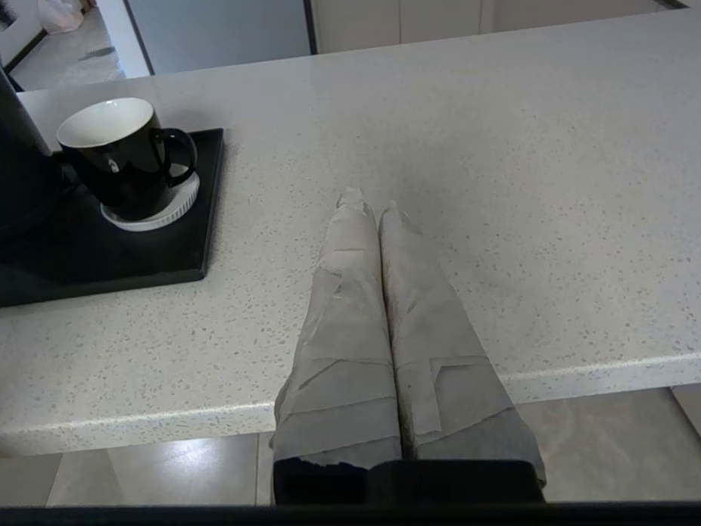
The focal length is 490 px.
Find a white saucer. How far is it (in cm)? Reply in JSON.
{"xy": [185, 190], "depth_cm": 46.2}
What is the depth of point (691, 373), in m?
0.315
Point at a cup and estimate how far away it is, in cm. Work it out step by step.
Location: (132, 150)
Edges: (90, 190), (155, 115)
Size in the image = √((155 - 90)² + (190 - 115)²) = 99 px
Actual size ≈ 8.8 cm
Distance = focal length × actual size / size in the image = 490 × 8.8 / 99 = 43.6 cm
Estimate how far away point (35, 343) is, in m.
0.361
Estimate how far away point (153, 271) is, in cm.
38.9
